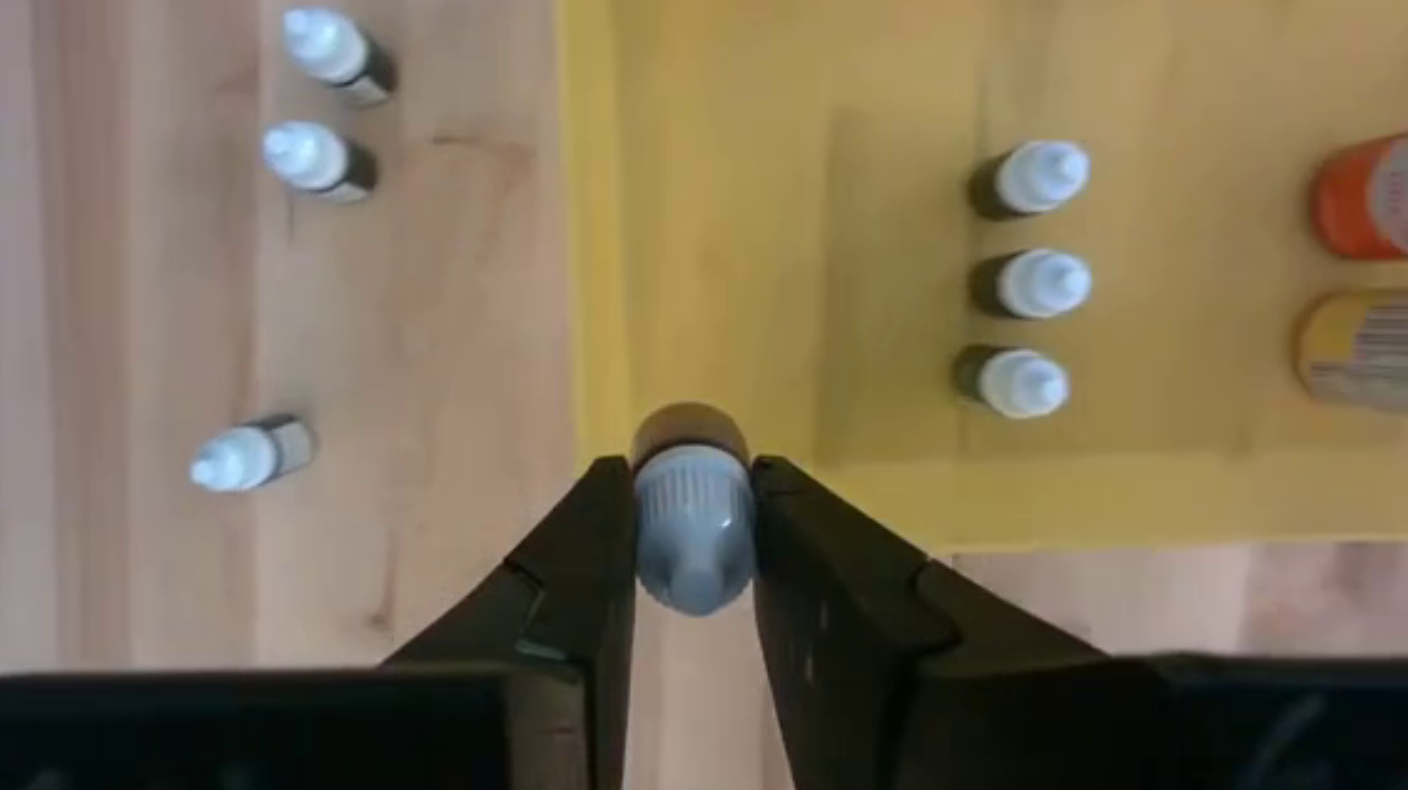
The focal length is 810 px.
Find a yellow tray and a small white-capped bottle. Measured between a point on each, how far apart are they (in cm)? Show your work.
Yellow tray: at (813, 61), depth ≈ 24.4 cm
Small white-capped bottle: at (320, 160), depth ≈ 21.9 cm
Gap across the image ≈ 14.4 cm
Depth gap = 24.4 - 21.9 = 2.5 cm
Straight-line distance = √(gap across the image² + depth gap²) = √(14.4² + 2.5²) = 14.6 cm
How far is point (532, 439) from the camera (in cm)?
25.7
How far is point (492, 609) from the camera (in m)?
0.066
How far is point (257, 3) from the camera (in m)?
0.254
